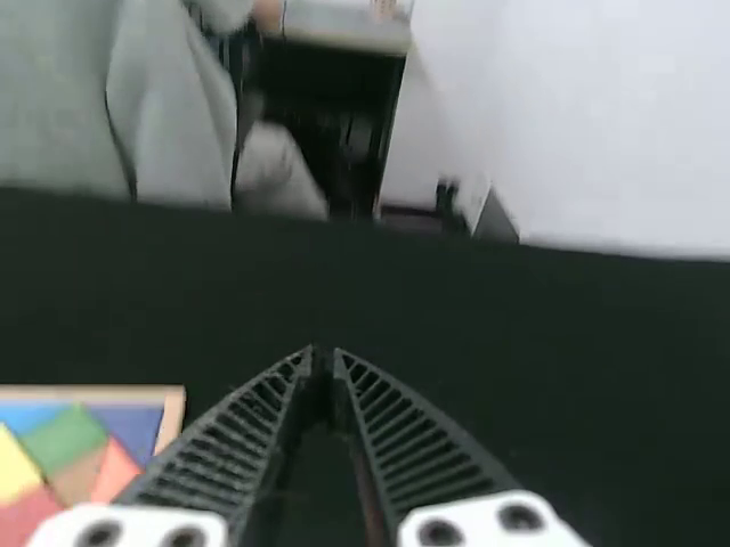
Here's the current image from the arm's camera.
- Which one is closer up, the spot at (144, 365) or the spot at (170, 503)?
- Of the spot at (144, 365) and the spot at (170, 503), the shallower in depth is the spot at (170, 503).
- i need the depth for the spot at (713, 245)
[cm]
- The spot at (713, 245) has a depth from the camera of 122.5 centimeters.
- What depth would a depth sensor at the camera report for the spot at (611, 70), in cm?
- The distance between the lens and the spot at (611, 70) is 117.1 centimeters.
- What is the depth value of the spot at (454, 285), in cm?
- Seen from the camera, the spot at (454, 285) lies at a depth of 45.1 centimeters.
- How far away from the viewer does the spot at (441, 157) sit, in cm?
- Looking through the camera, the spot at (441, 157) is about 148.8 centimeters away.
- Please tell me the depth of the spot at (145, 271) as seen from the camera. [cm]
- The spot at (145, 271) has a depth from the camera of 42.5 centimeters.
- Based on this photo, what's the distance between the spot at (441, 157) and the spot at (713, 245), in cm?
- The spot at (713, 245) lies at a distance from the spot at (441, 157) of about 70.3 centimeters.
